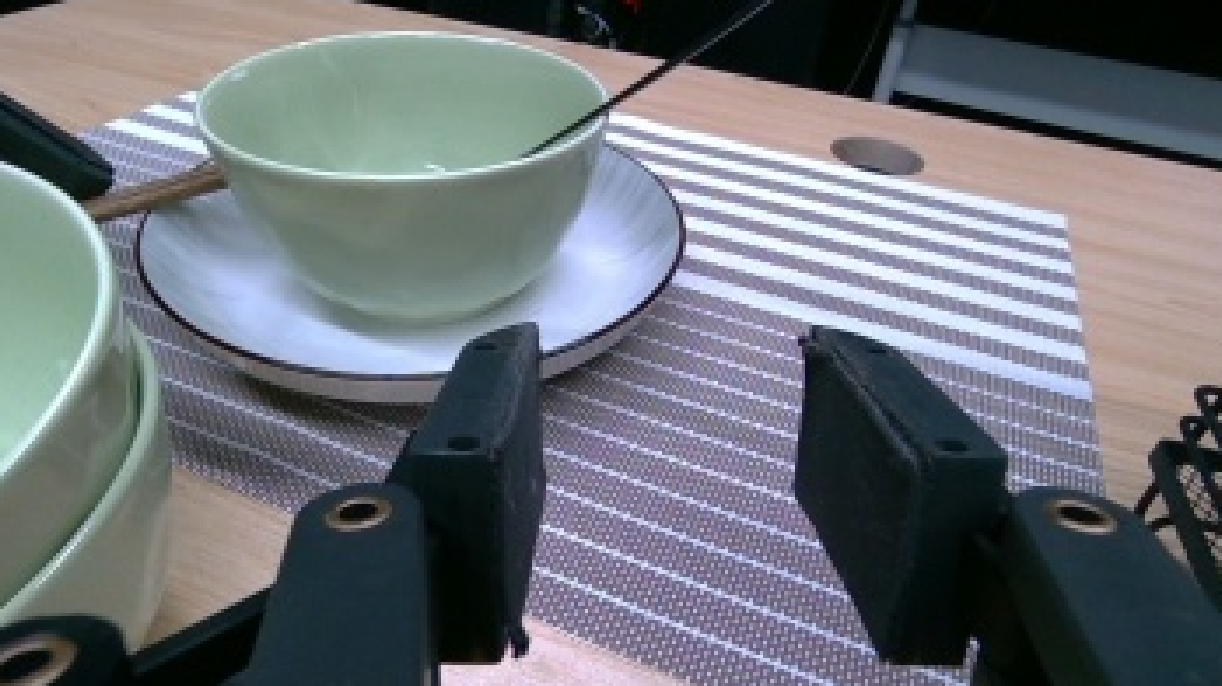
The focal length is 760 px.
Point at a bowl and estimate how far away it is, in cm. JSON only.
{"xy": [372, 131], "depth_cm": 28.2}
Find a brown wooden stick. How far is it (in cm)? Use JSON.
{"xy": [197, 180], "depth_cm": 26.0}
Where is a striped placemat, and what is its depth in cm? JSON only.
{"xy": [688, 579], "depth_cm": 19.1}
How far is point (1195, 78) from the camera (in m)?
1.483
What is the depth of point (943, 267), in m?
0.319
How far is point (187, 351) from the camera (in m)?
0.245
